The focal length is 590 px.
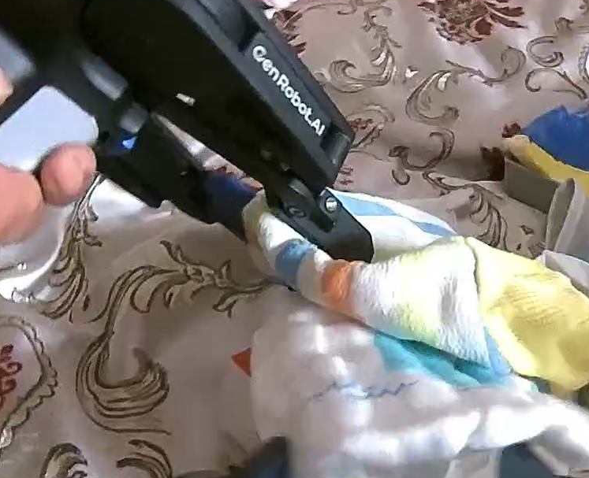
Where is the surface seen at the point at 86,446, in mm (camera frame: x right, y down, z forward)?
(-87, 80, 215)

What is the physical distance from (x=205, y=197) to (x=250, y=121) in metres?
0.078

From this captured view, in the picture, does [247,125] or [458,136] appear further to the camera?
[458,136]

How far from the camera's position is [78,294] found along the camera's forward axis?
0.300 meters

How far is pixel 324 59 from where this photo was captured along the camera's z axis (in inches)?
24.44

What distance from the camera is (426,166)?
0.533m

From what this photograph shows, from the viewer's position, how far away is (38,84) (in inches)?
6.04

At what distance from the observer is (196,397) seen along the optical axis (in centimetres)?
25.7

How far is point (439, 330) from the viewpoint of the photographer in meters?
0.148

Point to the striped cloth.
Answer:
(429, 283)

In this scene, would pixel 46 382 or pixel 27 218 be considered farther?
pixel 46 382

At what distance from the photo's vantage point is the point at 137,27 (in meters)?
0.137

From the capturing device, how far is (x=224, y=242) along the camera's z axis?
1.073ft

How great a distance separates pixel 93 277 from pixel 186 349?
7.0 cm

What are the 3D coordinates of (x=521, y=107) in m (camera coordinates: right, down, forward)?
(0.227, -0.140, 0.559)

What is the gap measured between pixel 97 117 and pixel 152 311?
5.30 inches

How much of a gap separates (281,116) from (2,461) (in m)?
0.160

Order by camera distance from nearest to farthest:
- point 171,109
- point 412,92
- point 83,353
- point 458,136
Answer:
point 171,109
point 83,353
point 458,136
point 412,92
